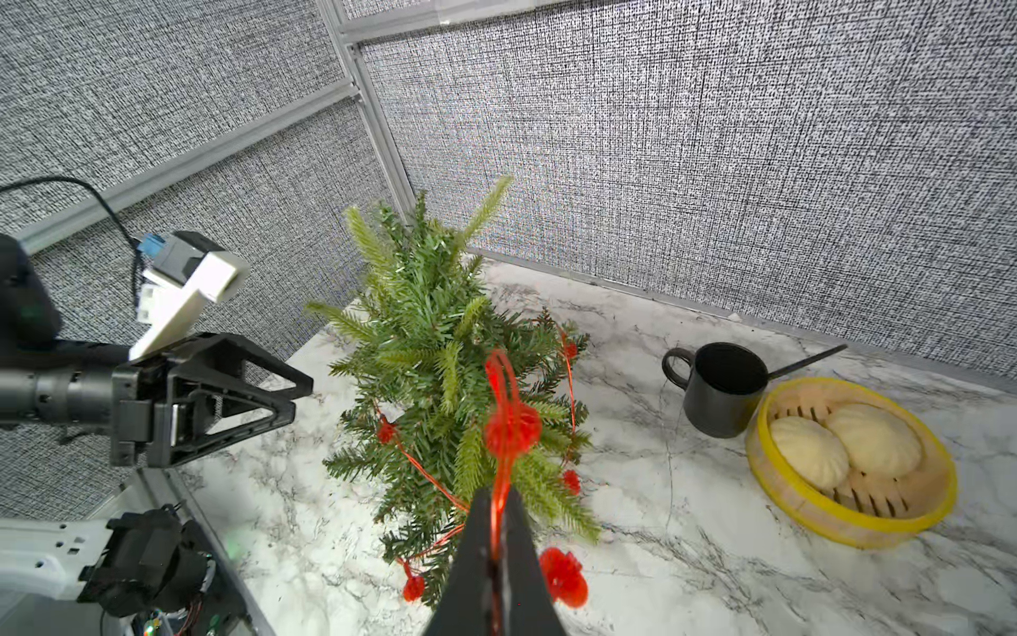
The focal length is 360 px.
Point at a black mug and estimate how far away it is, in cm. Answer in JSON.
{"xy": [715, 414], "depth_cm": 45.9}
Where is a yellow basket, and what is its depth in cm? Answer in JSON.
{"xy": [874, 511], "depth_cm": 38.4}
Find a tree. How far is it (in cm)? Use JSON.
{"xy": [425, 325], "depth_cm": 28.7}
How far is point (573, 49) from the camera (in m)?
0.54
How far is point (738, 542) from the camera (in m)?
0.41
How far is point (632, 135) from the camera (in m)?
0.55
